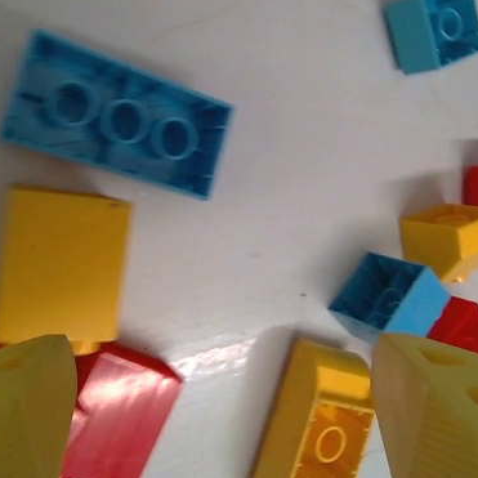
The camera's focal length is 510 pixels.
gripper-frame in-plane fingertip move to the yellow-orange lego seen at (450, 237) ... 9 cm to the right / 4 cm down.
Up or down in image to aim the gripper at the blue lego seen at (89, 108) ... Up.
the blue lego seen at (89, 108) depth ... 14 cm.
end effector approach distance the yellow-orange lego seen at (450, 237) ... 10 cm.
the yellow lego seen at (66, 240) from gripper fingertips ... 6 cm.
